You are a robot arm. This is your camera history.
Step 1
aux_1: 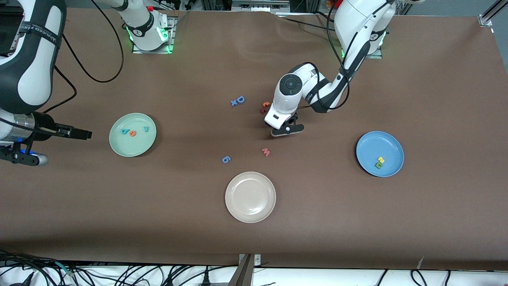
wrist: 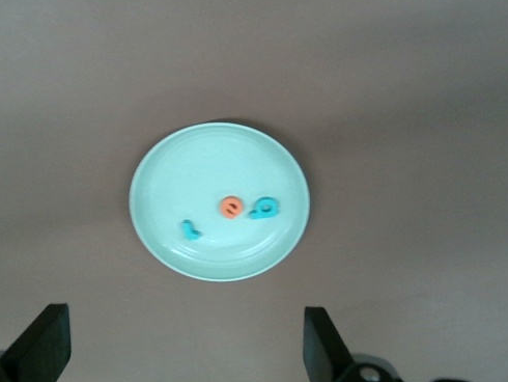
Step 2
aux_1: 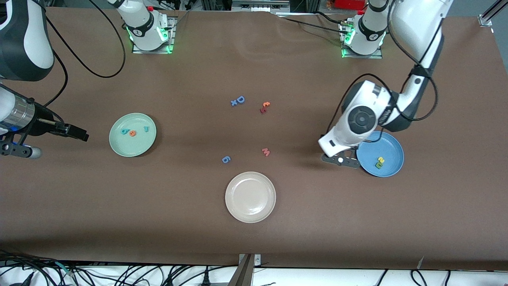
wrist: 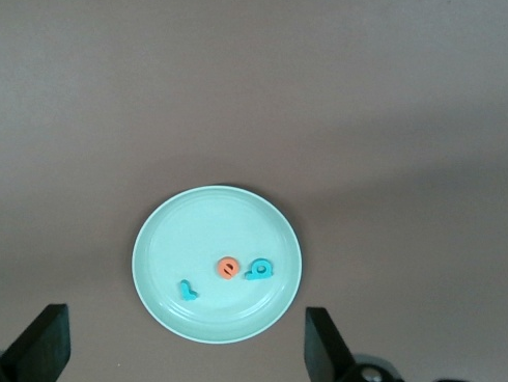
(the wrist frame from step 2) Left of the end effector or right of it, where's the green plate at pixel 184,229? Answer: Compared with the jaws, the green plate at pixel 184,229 is off to the left.
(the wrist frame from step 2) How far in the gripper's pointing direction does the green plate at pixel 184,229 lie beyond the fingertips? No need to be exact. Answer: The green plate at pixel 184,229 lies ahead of the gripper tips, along the gripper axis, by 311 millimetres.
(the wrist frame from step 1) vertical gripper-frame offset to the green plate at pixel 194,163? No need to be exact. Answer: According to the wrist camera, the green plate at pixel 194,163 sits relative to the claw's center line at 34 millimetres up.
